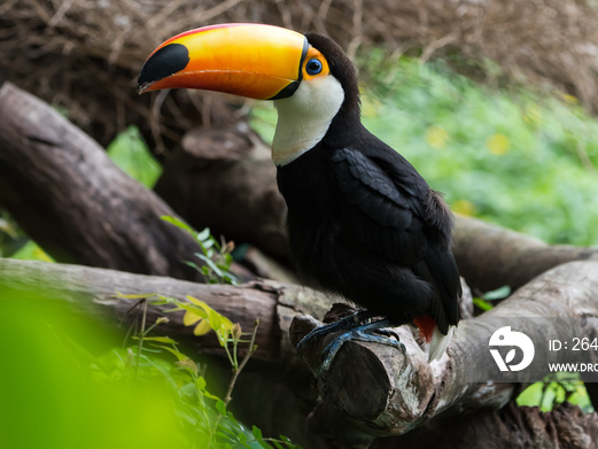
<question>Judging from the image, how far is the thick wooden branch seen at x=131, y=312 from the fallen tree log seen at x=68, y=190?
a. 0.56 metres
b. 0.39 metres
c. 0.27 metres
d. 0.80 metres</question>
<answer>b.</answer>
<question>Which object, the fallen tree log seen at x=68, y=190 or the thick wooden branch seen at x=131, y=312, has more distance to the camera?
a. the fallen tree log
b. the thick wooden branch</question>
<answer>a.</answer>
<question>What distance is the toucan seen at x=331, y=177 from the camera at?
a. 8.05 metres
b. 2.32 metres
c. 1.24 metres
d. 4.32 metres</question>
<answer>c.</answer>
